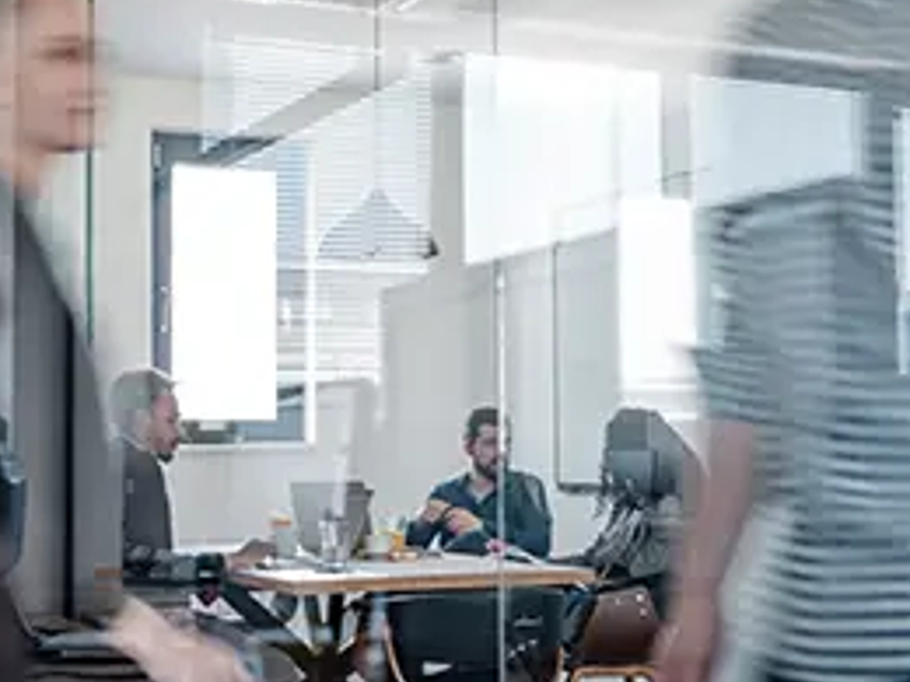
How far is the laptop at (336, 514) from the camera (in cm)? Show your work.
Opposite edges: (292, 518), (370, 518)
Actual size ≈ 20.3 cm
Apparent size = 370 − 292 = 78 px
Focal length ≈ 1630 px
Distance = focal length × actual size / apparent size = 1630 × 20.3 / 78 = 424.2 cm
